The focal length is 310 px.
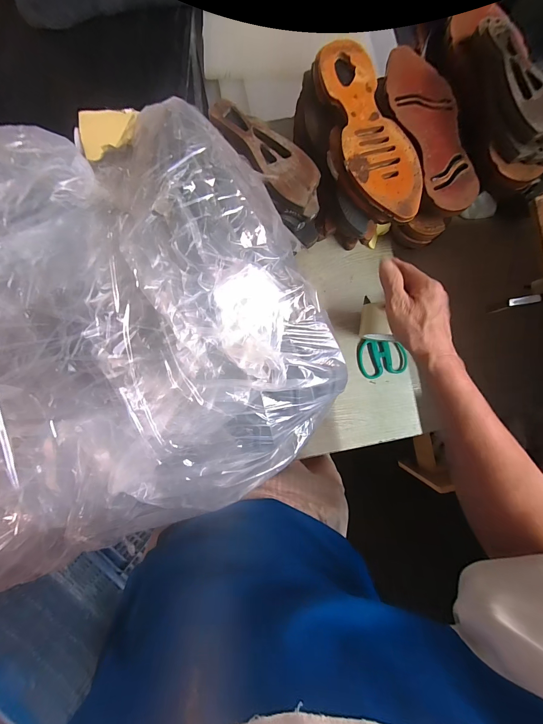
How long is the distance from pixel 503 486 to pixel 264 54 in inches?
49.66

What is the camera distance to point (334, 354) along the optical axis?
0.921 ft

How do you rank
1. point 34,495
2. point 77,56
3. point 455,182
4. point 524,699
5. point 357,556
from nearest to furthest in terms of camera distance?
point 524,699, point 34,495, point 357,556, point 455,182, point 77,56

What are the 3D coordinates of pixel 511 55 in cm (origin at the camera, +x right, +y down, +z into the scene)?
(33.7, -43.2, 43.6)

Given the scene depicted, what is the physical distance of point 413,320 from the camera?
345 millimetres

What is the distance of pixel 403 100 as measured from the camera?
1.623 feet

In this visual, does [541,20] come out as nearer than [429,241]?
No

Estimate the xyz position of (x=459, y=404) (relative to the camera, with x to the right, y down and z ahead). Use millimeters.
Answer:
(199, 45, 328)

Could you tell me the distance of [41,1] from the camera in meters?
0.814

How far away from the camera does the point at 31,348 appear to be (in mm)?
231

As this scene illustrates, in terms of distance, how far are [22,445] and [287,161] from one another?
0.469 metres

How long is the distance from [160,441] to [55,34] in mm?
1207

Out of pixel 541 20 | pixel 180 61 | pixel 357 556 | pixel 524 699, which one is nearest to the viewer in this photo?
pixel 524 699

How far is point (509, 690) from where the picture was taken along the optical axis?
0.186 meters

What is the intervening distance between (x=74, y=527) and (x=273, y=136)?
1.770 ft

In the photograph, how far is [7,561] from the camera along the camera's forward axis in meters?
0.270

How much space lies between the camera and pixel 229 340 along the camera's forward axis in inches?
10.03

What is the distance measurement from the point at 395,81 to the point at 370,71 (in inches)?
2.43

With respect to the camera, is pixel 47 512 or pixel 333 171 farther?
pixel 333 171

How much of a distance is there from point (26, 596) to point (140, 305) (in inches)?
53.25

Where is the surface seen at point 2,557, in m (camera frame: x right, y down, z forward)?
(-0.230, 0.168, 0.265)

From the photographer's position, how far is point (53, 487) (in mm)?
243
